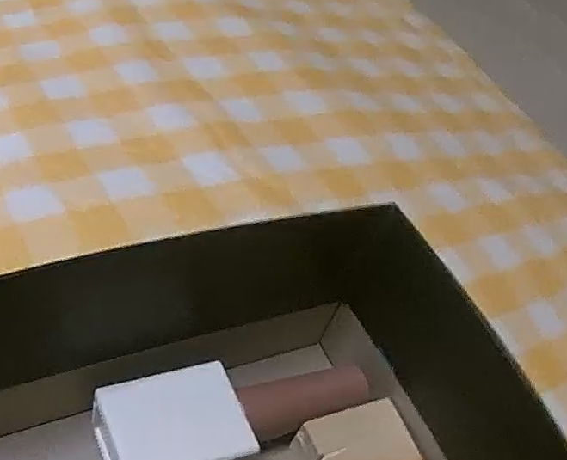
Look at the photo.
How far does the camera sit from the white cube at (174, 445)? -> About 167 mm from the camera.
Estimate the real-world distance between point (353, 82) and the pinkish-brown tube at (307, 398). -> About 244 mm.
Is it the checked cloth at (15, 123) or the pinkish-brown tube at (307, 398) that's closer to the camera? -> The nearer one is the pinkish-brown tube.
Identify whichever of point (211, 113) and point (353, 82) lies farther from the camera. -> Point (353, 82), it's more distant.
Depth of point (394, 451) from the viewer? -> About 190 mm.
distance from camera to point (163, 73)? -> Approximately 335 mm.
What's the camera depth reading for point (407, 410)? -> Estimated at 199 mm.
